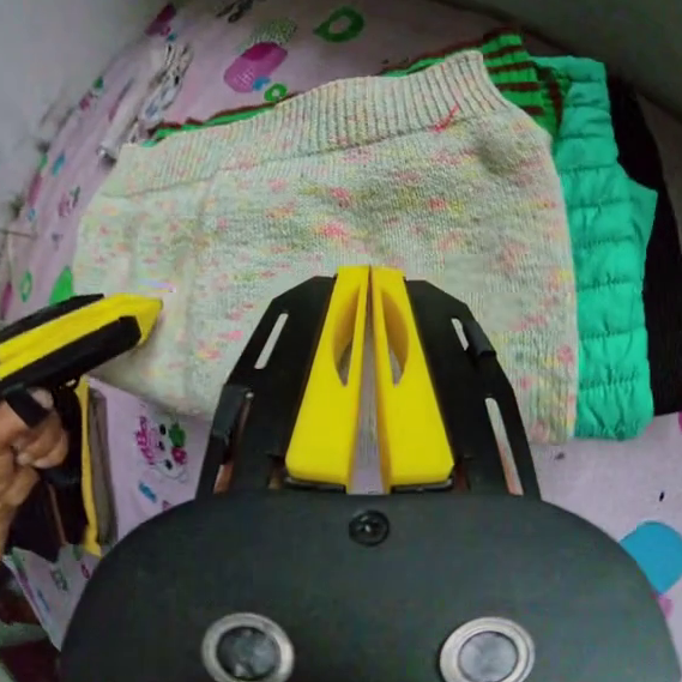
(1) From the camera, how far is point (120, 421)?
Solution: About 0.481 metres
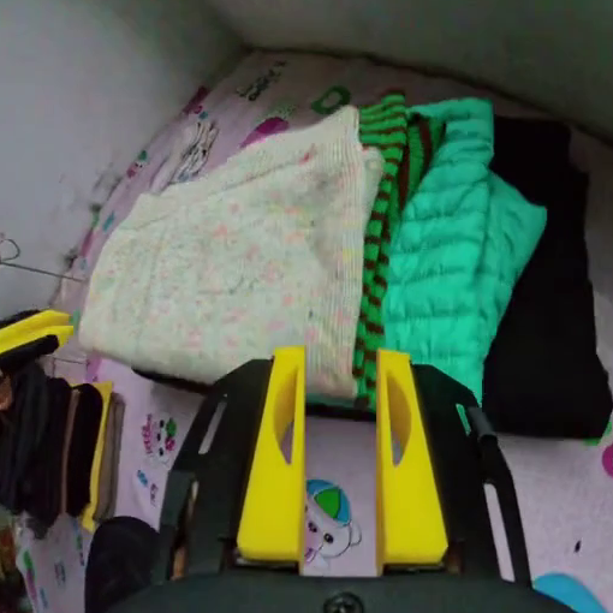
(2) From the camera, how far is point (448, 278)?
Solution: About 0.215 metres
